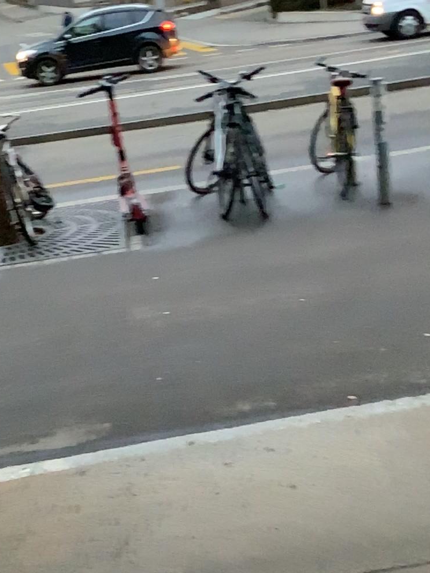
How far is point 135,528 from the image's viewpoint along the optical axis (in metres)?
2.65

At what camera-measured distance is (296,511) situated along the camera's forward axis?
8.56 feet

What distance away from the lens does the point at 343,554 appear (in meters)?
2.37

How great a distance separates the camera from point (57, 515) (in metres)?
2.78

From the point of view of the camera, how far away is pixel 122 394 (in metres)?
4.12

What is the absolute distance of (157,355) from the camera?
4.53 metres

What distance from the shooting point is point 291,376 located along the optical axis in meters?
4.08

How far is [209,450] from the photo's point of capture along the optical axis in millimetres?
3045
